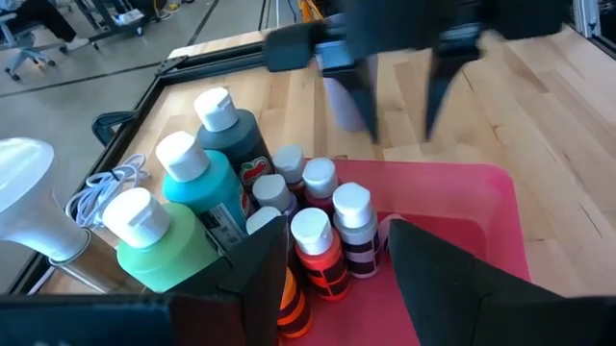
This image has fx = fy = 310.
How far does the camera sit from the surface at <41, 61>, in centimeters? 355.2 centimeters
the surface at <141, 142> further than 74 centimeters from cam no
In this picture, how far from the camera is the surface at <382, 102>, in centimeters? 45.0 centimeters
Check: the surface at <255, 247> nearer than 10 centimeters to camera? yes
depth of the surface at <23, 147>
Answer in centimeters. 23.7 centimeters
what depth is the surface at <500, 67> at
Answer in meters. 0.447 meters
